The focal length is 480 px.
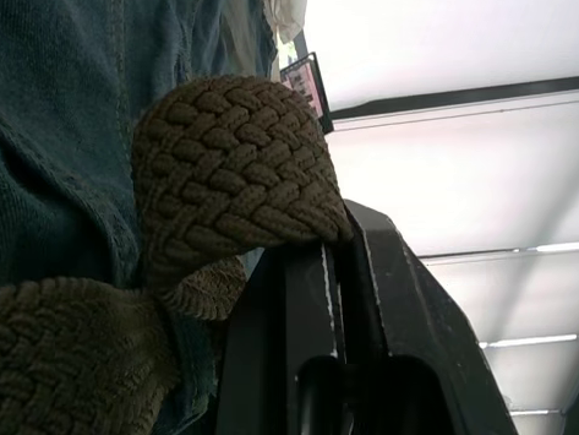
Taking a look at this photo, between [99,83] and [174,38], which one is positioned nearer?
[99,83]

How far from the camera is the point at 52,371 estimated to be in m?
0.073

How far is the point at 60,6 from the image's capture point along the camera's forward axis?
141mm

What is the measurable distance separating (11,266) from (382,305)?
3.29 inches

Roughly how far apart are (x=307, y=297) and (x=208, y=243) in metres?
0.016

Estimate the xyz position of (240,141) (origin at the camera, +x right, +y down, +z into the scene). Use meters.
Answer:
(-0.008, -0.012, 0.075)

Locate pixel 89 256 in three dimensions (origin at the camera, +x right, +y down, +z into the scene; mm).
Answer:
(-51, 10, 125)

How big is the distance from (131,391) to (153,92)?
5.97 inches

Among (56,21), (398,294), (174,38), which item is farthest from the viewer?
(174,38)

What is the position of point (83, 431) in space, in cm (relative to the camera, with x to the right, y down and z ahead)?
(-3.2, 3.3, 7.6)

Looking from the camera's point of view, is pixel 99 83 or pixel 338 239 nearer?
pixel 338 239

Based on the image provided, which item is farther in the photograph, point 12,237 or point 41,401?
point 12,237

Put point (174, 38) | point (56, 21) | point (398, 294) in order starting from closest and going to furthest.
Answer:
point (398, 294) < point (56, 21) < point (174, 38)

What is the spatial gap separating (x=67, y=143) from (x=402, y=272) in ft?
0.370

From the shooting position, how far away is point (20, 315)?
2.86 inches

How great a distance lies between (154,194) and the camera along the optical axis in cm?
7.5

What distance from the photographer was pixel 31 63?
0.422 ft

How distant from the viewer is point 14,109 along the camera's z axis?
0.121 m

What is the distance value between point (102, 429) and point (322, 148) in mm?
59

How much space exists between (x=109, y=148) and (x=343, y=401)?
13.2cm

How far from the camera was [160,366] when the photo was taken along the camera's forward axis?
10.3 cm

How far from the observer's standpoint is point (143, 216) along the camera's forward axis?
76mm

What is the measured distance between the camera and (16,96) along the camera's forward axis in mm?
123
